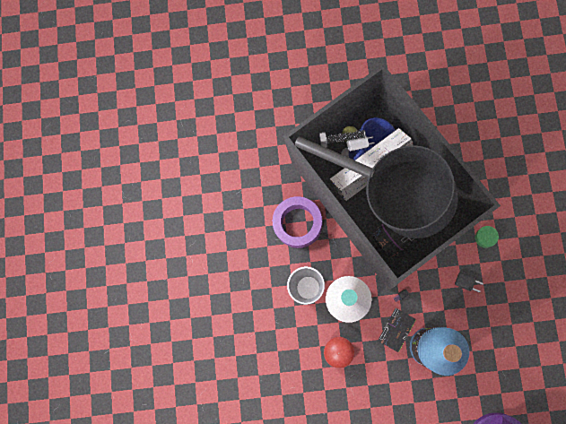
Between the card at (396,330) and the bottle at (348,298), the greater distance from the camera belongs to the card.
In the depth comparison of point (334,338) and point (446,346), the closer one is point (446,346).
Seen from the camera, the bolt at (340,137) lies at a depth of 1.28m.
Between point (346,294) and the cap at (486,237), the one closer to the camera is point (346,294).
